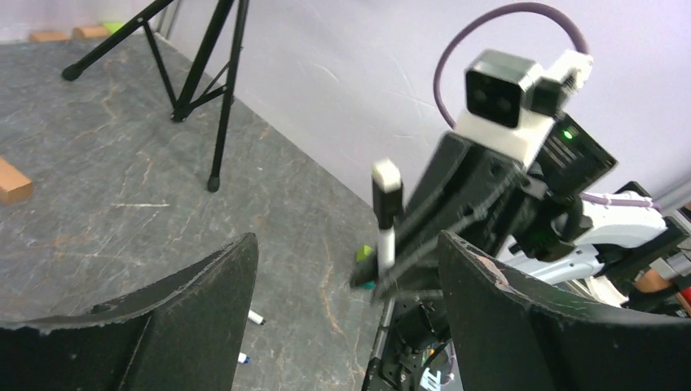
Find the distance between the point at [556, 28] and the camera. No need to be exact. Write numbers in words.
fifty-nine centimetres

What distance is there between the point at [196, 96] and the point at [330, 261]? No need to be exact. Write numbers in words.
forty-two centimetres

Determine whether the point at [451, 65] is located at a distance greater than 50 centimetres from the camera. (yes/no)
yes

